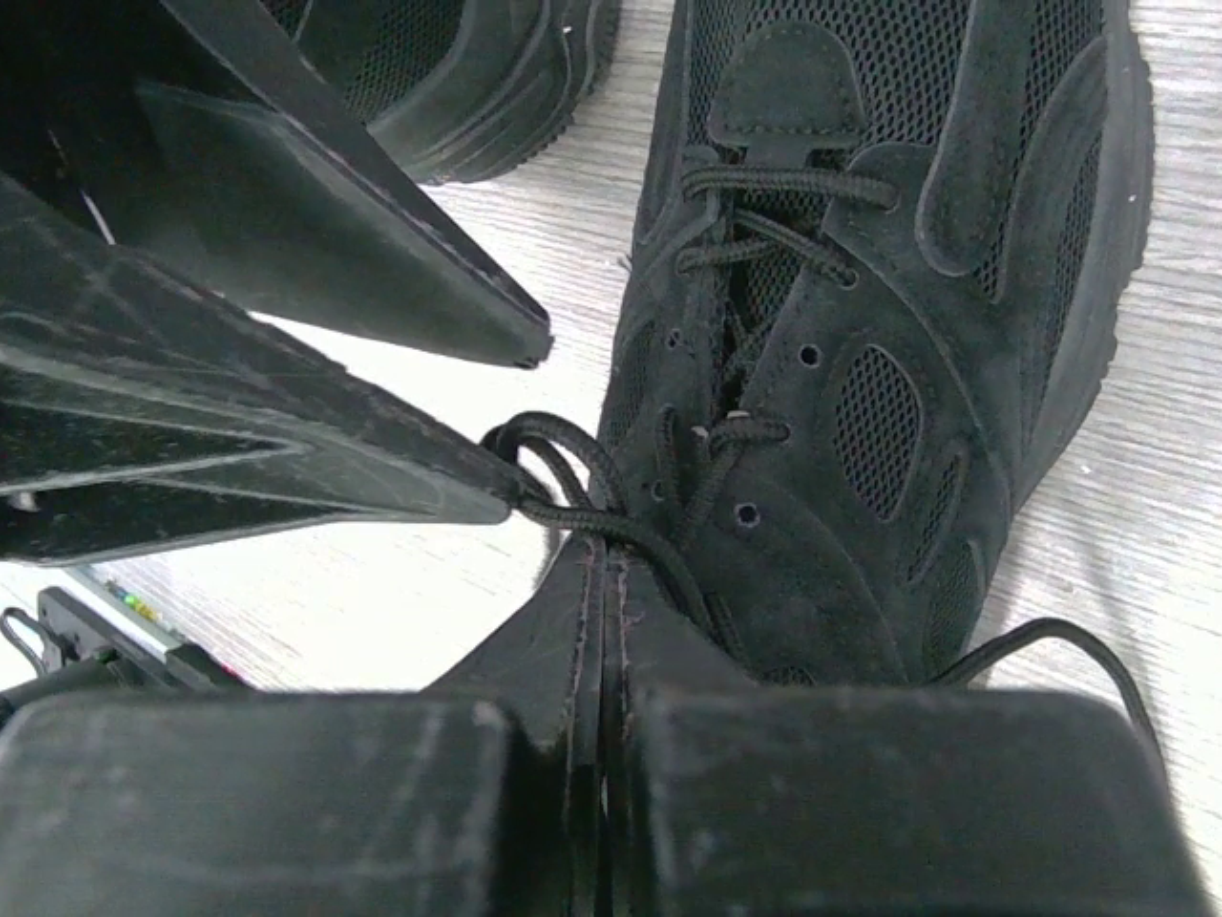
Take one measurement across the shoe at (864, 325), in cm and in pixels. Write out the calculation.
Actual size: about 10.4 cm
Edge pixels: (630, 284), (1104, 369)
Size in the image = sqrt((1104 - 630)^2 + (369 - 284)^2) = 482 px
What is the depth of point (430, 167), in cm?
23.4
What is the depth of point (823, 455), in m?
0.14
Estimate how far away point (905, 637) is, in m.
0.15
